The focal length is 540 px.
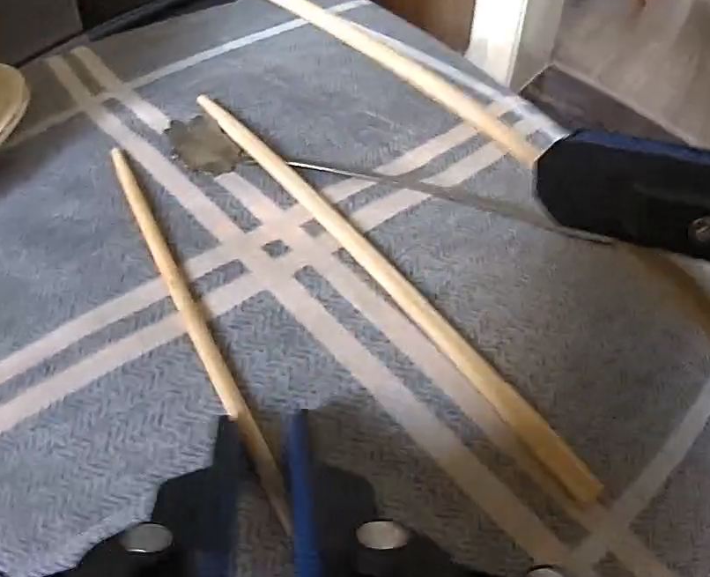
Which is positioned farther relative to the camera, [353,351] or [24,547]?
[353,351]

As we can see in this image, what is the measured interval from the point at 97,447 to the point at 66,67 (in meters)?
0.199

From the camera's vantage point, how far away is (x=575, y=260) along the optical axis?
0.557 feet

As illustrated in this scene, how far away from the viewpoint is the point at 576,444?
13.1 cm

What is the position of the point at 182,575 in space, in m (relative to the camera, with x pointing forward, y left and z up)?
(0.070, 0.024, -0.043)

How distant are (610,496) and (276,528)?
8.5cm

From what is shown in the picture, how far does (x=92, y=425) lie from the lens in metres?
0.124

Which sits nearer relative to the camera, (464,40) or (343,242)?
(343,242)

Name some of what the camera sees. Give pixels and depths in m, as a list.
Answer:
- metal spoon (209,146): 0.187 m
- grey checked cloth (55,423): 0.123 m

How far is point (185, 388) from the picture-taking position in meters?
0.133

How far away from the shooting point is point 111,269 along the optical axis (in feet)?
0.508

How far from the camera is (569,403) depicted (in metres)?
0.138

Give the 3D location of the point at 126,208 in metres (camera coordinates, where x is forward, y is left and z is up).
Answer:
(0.171, 0.077, 0.028)

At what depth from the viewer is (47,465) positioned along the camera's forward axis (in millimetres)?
115

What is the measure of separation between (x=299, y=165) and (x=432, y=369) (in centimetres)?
8.7

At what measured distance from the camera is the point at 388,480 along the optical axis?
12.3cm

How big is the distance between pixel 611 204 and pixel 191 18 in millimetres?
247

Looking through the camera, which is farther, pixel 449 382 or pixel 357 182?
pixel 357 182
